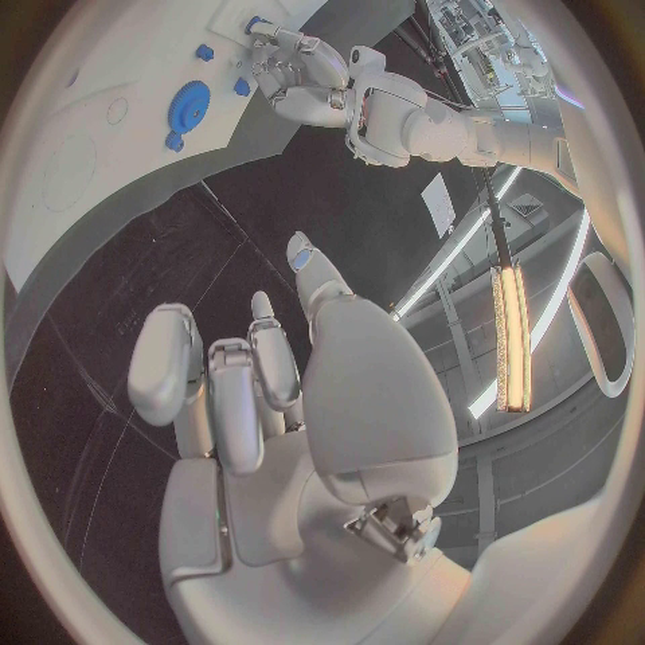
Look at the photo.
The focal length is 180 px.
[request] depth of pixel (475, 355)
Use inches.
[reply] 83.5
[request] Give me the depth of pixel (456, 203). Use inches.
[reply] 38.5
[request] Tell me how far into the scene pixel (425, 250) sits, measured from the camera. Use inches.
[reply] 42.1
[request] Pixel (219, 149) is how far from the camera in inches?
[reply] 10.8
